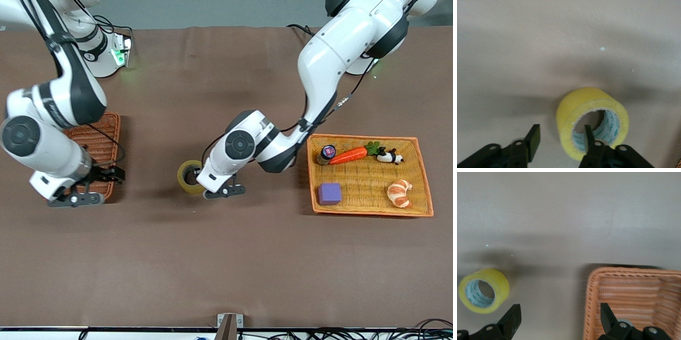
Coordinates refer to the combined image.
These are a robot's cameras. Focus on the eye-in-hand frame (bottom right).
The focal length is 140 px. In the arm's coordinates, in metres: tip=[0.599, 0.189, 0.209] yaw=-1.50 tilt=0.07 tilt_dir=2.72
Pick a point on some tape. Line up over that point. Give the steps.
Tape: at (483, 290)
Where the gripper would land: (567, 265)
Gap right in the picture ≈ -0.232 m
Gap up in the picture ≈ -0.067 m
Picture right, in the arm's axes = (cos(yaw), sin(yaw)) = (cos(-1.50), sin(-1.50)) = (0.071, -0.997)
Picture up, in the arm's axes = (-sin(yaw), cos(yaw)) = (0.997, 0.071)
Move = gap right × picture right + gap up × picture up = -0.232 × (0.071, -0.997) + (-0.067) × (0.997, 0.071) = (-0.083, 0.227) m
Target = tip + move = (0.599, 0.189) + (-0.083, 0.227) = (0.516, 0.416) m
Length of the move = √((-0.083)² + 0.227²) = 0.242 m
Lined up already (within 0.02 m)? 0.242 ≥ 0.02, so no
